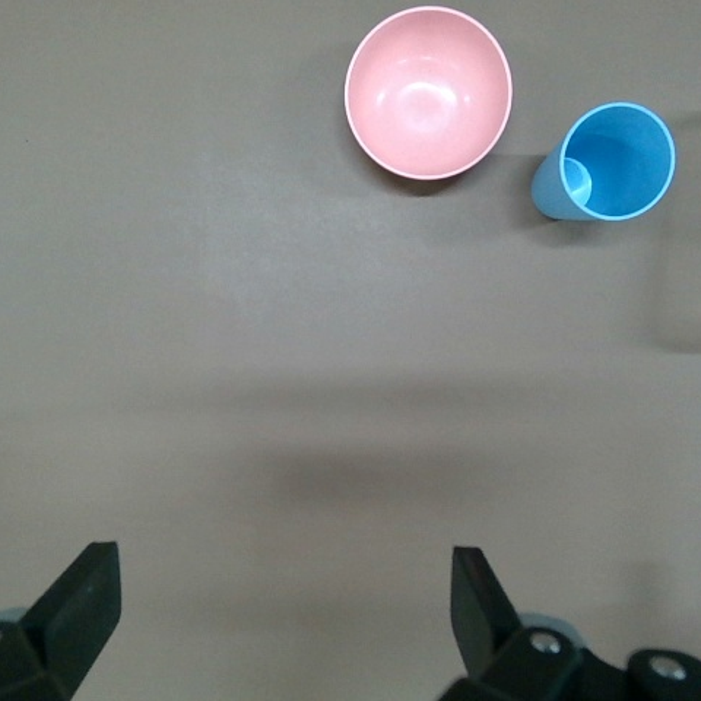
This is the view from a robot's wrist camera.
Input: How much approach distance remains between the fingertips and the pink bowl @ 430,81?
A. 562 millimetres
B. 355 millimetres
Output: B.
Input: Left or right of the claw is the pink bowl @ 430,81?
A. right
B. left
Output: A.
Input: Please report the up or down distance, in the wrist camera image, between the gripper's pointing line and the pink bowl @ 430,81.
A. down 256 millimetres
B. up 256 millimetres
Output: B.
